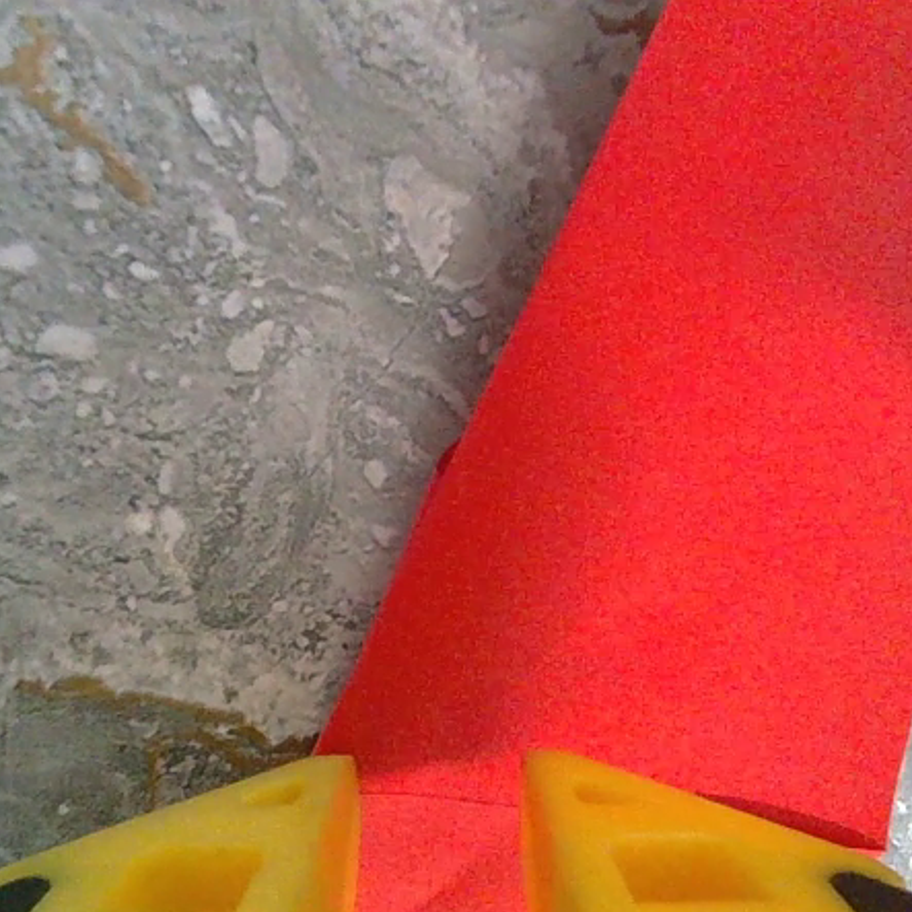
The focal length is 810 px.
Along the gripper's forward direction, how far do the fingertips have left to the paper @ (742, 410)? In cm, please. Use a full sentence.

For the fingertips to be even with the paper @ (742, 410), the arm must advance 2.7 centimeters.

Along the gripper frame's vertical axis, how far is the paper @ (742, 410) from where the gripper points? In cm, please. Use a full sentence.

For the arm to point straight at the paper @ (742, 410), its up/down shift in the gripper's frame is 3.8 centimeters up.

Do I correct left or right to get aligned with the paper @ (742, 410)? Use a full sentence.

To line up with the paper @ (742, 410), the gripper must shift right.

